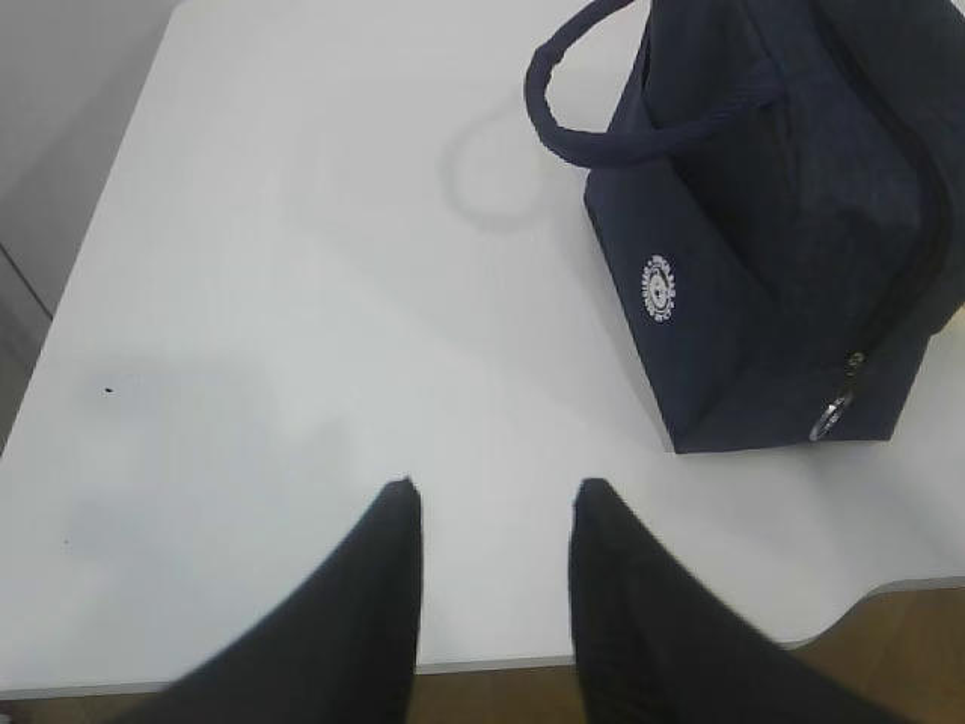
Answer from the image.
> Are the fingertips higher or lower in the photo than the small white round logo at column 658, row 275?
lower
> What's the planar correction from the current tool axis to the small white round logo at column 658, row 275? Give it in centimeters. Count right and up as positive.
8.3, -2.8
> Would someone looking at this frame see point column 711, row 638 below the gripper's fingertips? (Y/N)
Y
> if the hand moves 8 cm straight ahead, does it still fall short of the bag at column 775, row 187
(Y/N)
Y
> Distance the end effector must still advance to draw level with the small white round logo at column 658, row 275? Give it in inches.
10.1
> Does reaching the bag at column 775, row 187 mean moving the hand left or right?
right
